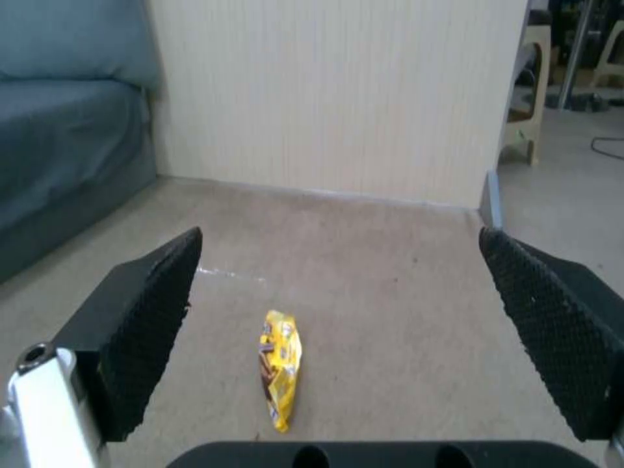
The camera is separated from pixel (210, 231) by 97.1 cm.
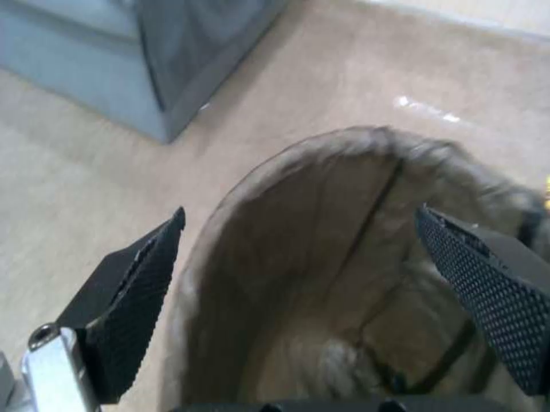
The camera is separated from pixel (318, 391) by 35.6 cm.
